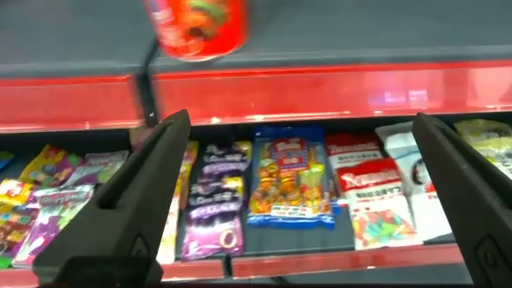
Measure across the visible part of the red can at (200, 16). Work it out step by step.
Physical size ≈ 6.6 cm
Endpoints: (151, 16), (247, 16)
Size in pixels = 247 - 151 = 96 px
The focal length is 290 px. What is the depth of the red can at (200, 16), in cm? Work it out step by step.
Depth = focal length · physical size / size in pixels = 290 · 6.6 / 96 = 19.9 cm
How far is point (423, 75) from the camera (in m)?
0.21
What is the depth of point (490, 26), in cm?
23.4
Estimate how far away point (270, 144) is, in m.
0.63
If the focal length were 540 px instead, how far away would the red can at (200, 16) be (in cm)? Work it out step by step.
Depth = focal length · physical size / size in pixels = 540 · 6.6 / 96 = 37.1 cm
